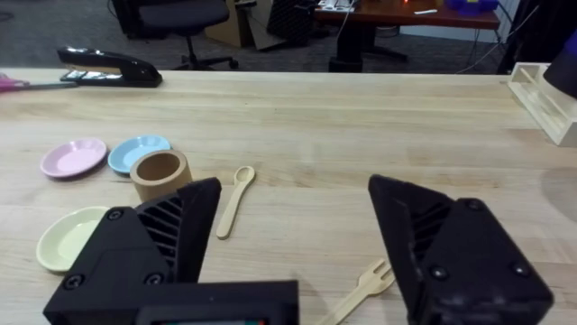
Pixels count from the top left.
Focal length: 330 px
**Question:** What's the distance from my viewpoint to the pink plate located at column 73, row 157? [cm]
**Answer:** 44.6 cm

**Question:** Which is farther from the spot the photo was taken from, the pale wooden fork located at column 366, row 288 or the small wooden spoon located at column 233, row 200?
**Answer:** the small wooden spoon

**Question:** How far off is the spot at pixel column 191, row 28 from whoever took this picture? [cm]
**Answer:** 196.5 cm

